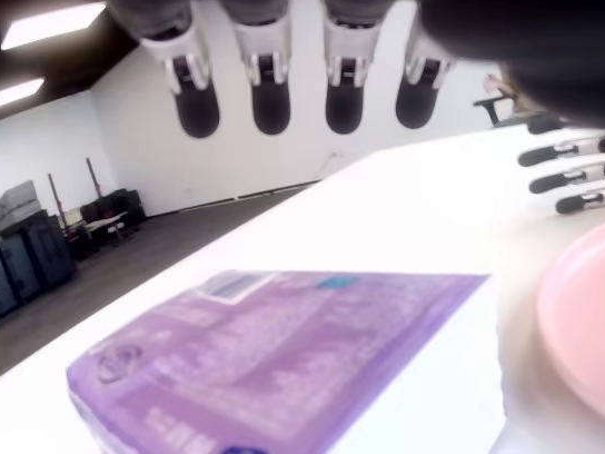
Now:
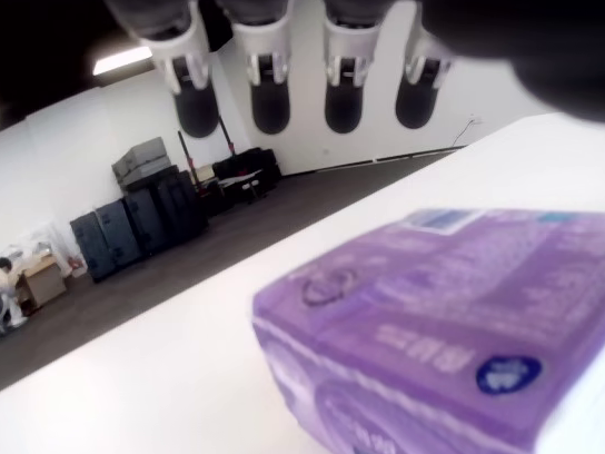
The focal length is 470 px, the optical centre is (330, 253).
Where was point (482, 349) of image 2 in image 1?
[221, 440]
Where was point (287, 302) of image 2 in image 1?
[88, 378]
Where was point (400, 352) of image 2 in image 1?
[161, 436]
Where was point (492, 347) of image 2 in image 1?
[230, 438]
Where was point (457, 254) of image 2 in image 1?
[229, 329]
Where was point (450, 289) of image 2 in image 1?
[213, 371]
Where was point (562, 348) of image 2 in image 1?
[291, 442]
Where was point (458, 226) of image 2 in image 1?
[244, 294]
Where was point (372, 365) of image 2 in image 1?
[141, 446]
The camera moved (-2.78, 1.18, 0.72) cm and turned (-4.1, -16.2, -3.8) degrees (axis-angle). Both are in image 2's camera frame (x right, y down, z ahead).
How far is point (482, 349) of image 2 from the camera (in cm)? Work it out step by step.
Same point in image 1: (221, 440)
Lens distortion: too large to triangulate
Depth by eye ≈ 8.5 cm
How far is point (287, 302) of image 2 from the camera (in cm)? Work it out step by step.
Same point in image 1: (88, 378)
Lens distortion: too large to triangulate
Depth by eye ≈ 14.7 cm
